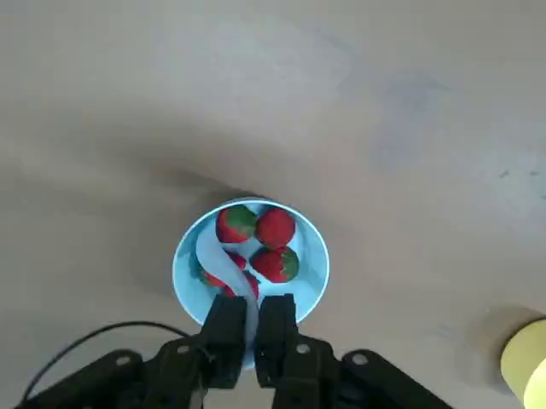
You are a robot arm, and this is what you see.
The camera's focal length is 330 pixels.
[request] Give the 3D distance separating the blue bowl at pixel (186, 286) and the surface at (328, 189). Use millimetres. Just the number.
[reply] 144
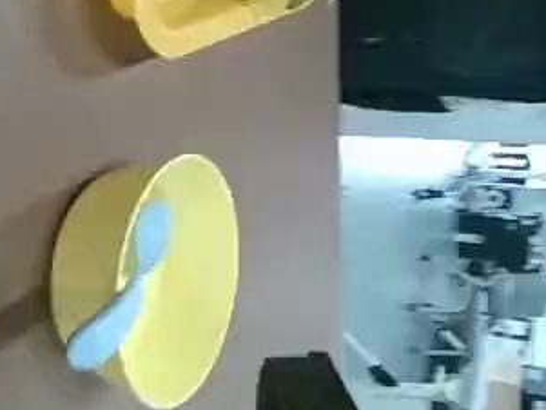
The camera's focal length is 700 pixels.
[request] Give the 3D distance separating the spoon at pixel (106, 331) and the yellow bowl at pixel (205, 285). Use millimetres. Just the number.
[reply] 133
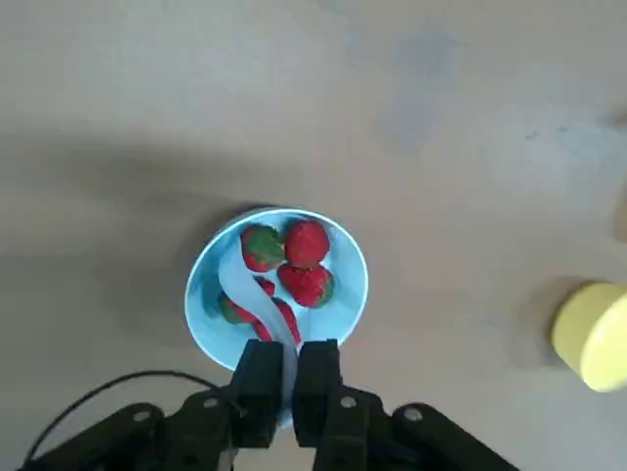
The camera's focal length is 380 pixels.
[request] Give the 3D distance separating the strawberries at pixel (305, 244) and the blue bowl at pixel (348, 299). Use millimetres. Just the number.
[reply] 54
